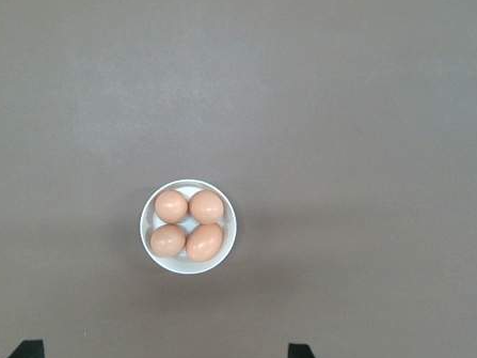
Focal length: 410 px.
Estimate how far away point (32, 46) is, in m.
0.526
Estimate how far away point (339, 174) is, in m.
0.556
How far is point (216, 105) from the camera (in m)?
0.541
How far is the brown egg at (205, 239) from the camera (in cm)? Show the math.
True span: about 4.4 cm
Edge pixels: (205, 224), (205, 260)
Span in the image = 260 - 224 = 36 px
Depth = focal length * true span / span in the image = 410 * 4.4 / 36 = 50.1 cm
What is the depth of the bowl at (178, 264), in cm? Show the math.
True span: about 12.2 cm
Edge pixels: (140, 227), (236, 227)
Span in the image = 236 - 140 = 96 px
Depth = focal length * true span / span in the image = 410 * 12.2 / 96 = 52.1 cm
